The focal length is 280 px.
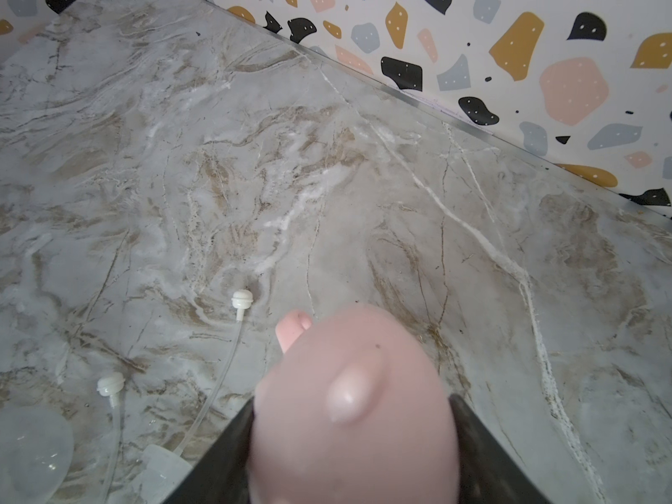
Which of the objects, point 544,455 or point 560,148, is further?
point 560,148

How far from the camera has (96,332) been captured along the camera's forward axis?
0.289 m

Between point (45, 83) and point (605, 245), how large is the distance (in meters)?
0.686

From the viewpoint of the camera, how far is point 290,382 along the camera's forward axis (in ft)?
0.259

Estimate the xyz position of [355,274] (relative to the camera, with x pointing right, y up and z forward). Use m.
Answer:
(0.020, -0.020, 0.276)

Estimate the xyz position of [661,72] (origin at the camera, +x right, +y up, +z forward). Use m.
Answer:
(0.250, 0.128, 0.198)

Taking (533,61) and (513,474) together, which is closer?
(513,474)

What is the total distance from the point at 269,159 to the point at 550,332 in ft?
1.069

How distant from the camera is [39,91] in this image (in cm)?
39.3

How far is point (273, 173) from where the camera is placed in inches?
12.59

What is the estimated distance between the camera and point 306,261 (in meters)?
0.285

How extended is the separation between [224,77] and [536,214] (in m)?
0.397

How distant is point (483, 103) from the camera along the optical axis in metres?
0.305

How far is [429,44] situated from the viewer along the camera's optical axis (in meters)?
0.292

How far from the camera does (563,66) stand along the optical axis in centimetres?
23.3

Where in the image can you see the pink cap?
[351, 405]

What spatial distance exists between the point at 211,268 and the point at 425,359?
0.259 metres

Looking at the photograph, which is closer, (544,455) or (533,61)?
(544,455)
